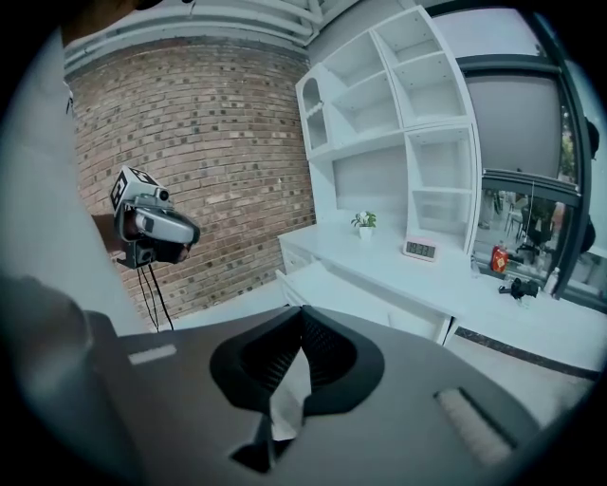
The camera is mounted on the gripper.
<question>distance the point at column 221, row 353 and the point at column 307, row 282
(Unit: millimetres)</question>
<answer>About 653 mm.</answer>
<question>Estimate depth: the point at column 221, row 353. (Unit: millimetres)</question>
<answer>About 40 mm.</answer>
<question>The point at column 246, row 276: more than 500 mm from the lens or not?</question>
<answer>Yes.</answer>
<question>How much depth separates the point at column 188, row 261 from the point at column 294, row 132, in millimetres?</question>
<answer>About 234 mm.</answer>
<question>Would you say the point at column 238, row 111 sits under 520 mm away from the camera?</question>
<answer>No.</answer>
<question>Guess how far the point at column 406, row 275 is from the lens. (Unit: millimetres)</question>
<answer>About 397 mm.</answer>
